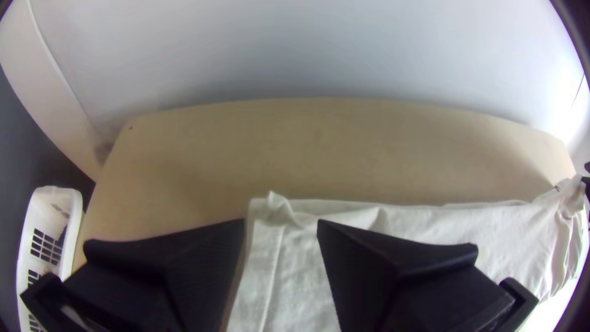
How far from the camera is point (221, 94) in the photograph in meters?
0.386

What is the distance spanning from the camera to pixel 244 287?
141 millimetres

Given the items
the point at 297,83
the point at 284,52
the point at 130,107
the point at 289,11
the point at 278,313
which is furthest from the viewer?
the point at 130,107

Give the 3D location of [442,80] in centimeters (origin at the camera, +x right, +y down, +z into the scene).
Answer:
(31.8, -17.6, 29.7)

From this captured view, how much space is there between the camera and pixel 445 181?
0.170 m

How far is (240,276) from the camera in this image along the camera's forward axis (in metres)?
0.147

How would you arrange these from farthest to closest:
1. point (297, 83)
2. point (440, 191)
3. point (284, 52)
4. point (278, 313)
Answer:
point (297, 83), point (284, 52), point (440, 191), point (278, 313)

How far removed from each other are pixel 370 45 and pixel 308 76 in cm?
12.4

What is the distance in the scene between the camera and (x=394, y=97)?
0.353m

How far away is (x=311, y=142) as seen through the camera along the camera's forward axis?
0.702ft

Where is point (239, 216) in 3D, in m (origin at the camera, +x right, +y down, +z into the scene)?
(-0.035, 0.040, 0.178)

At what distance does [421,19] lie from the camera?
21.4 centimetres

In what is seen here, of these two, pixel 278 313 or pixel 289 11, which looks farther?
pixel 289 11

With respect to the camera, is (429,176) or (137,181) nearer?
(429,176)

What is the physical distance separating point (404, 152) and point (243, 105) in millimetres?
199

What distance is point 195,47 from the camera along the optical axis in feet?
0.983

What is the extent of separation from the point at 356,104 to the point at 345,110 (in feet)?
0.069

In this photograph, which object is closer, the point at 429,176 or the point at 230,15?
the point at 429,176

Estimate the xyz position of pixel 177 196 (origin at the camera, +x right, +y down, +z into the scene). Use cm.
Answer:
(-10.4, 2.7, 19.7)

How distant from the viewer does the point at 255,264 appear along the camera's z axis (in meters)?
0.151

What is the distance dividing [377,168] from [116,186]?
1.009 feet

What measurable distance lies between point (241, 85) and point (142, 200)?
0.269 m

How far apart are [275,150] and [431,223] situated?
16.5 centimetres
